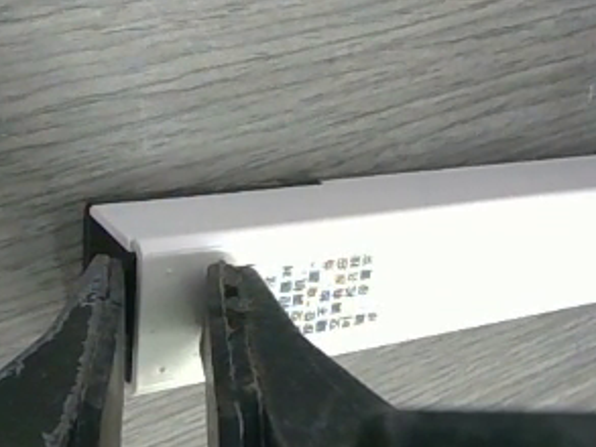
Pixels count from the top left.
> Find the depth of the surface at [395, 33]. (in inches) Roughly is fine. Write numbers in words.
seven inches
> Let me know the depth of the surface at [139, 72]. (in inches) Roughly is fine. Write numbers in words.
six inches
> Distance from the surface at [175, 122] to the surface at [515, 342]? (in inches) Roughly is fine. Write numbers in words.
five inches
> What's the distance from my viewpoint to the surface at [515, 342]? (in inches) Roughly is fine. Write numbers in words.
ten inches
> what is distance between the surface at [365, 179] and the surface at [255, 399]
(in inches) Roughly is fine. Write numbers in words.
four inches
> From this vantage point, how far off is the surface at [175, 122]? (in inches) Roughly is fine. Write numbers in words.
six inches
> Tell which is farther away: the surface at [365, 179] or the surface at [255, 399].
the surface at [365, 179]
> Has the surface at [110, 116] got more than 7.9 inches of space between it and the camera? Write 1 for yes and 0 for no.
0
